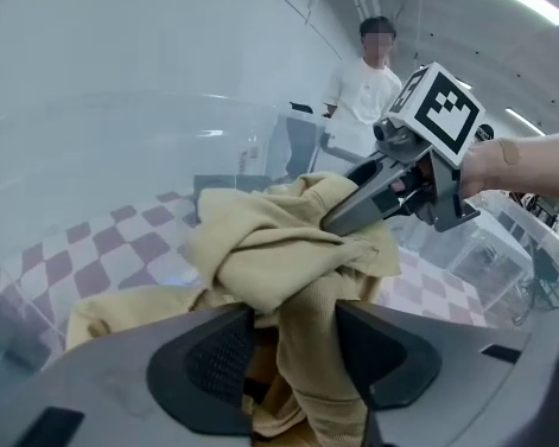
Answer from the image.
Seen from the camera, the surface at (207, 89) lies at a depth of 1.111 metres.
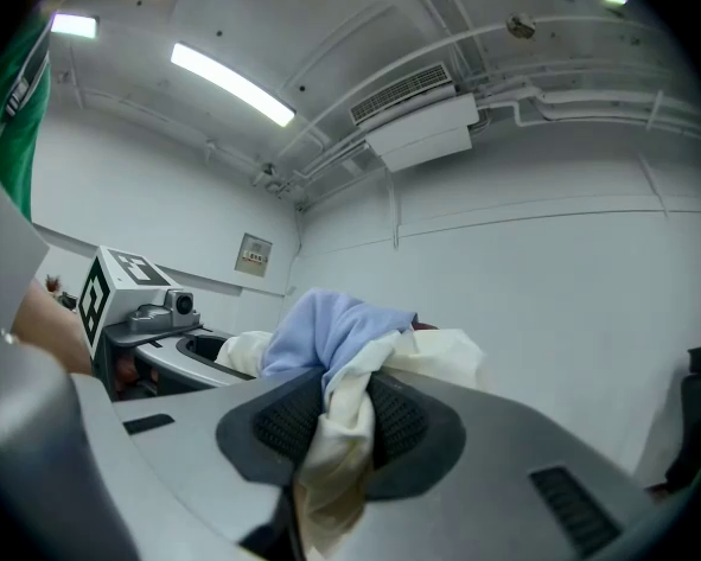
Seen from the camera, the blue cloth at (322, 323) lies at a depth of 0.112 metres.
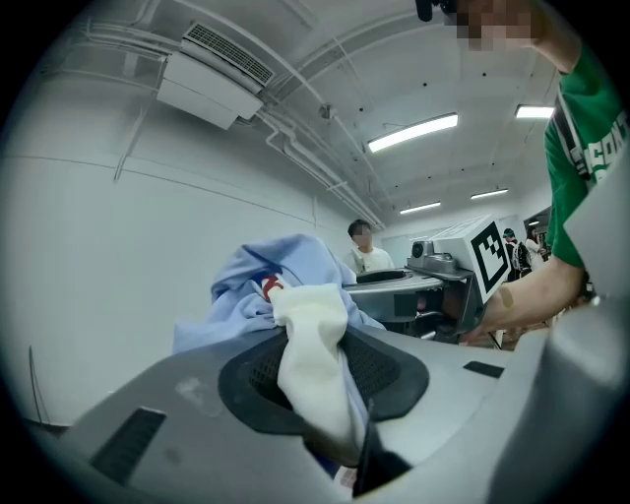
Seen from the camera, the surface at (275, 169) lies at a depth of 2.001 metres.
